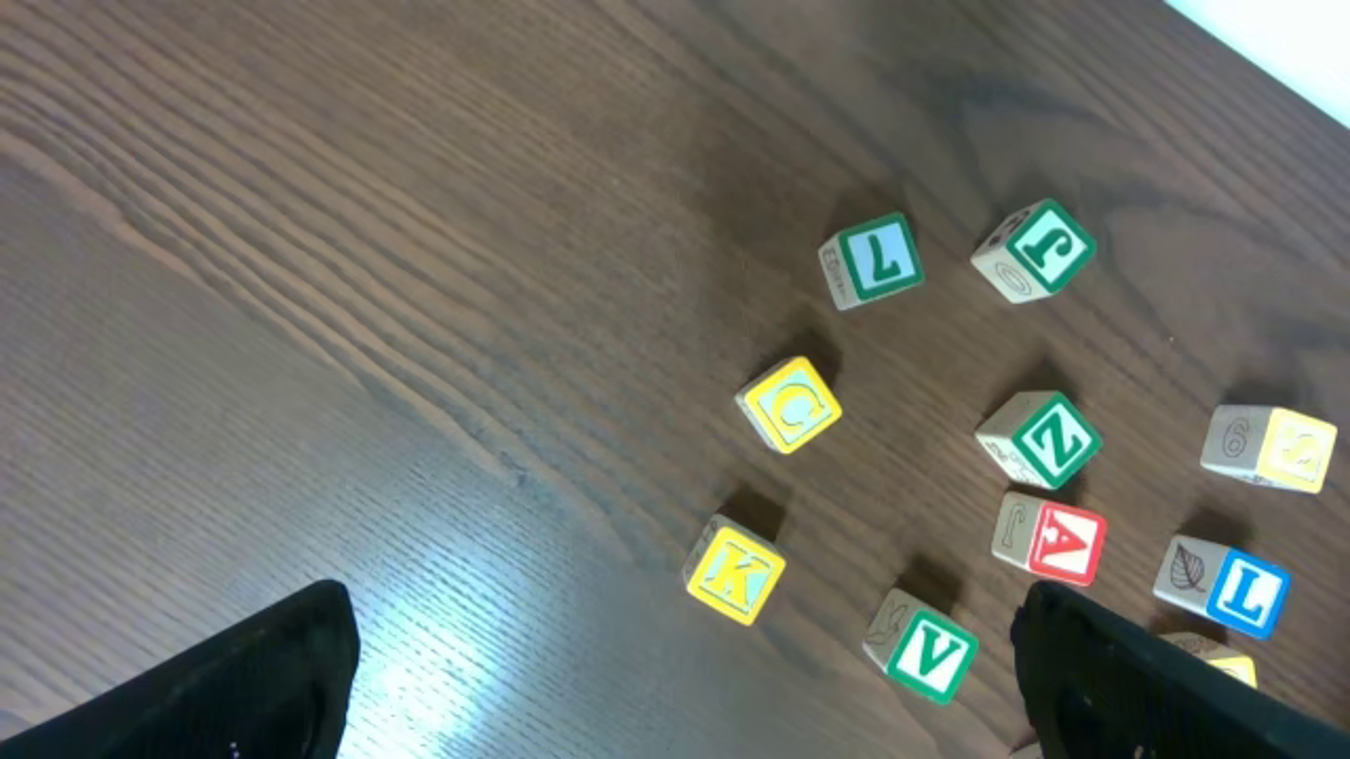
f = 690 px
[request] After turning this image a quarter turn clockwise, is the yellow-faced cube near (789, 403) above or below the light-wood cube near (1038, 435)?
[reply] above
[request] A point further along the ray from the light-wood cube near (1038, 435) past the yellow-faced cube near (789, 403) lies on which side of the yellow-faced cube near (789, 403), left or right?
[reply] left
